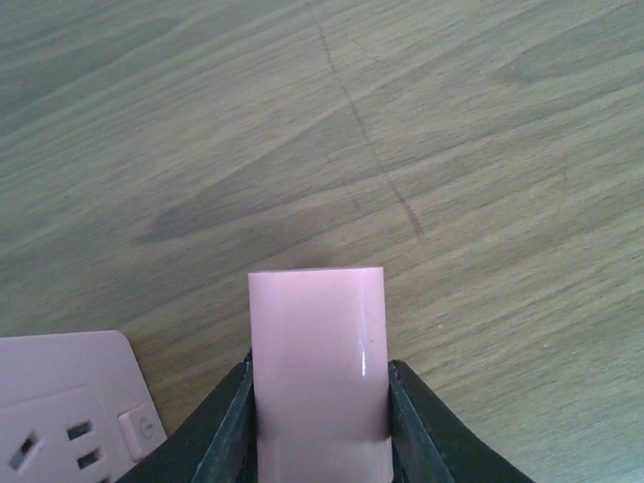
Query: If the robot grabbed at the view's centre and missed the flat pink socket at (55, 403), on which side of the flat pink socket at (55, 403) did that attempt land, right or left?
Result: right
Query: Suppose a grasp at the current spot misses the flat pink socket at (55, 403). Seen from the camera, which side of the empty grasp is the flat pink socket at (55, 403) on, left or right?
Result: left
